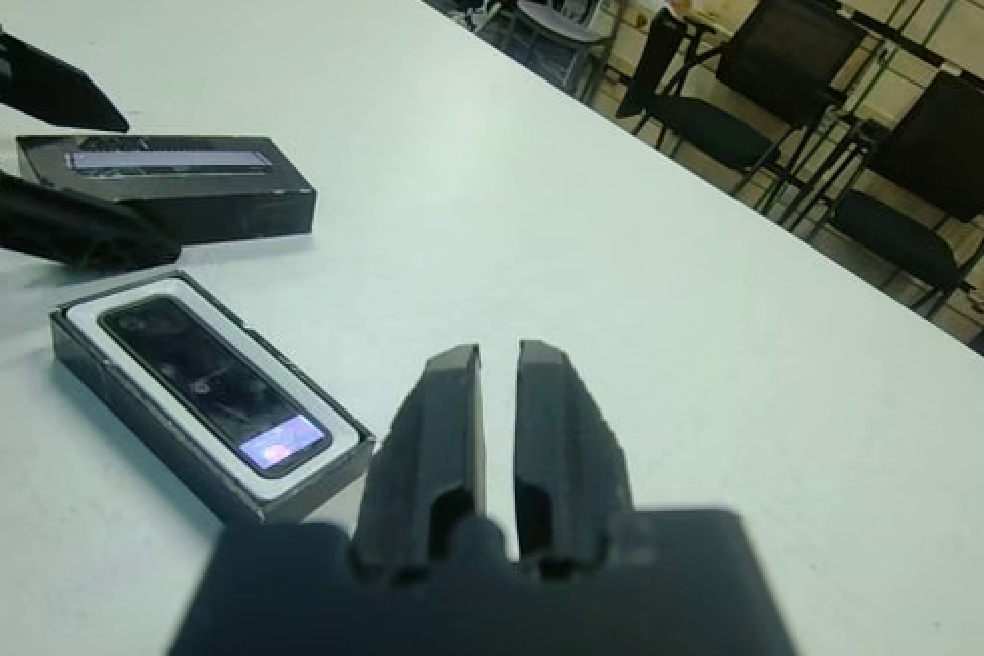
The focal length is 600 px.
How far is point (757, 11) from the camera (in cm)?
231.5
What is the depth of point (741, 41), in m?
2.36
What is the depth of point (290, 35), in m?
0.50
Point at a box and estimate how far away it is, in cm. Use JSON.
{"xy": [141, 383], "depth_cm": 18.7}
